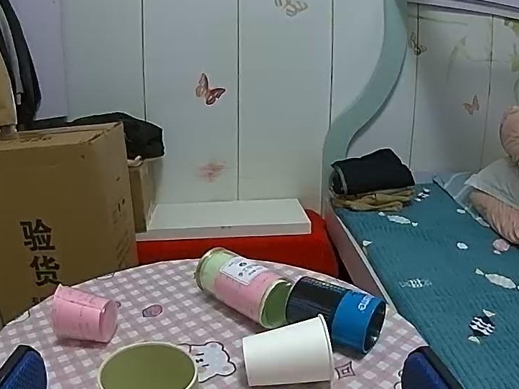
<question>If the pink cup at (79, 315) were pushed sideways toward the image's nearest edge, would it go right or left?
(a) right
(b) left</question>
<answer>b</answer>
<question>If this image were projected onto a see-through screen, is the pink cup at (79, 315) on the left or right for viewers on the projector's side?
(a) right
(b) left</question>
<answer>b</answer>
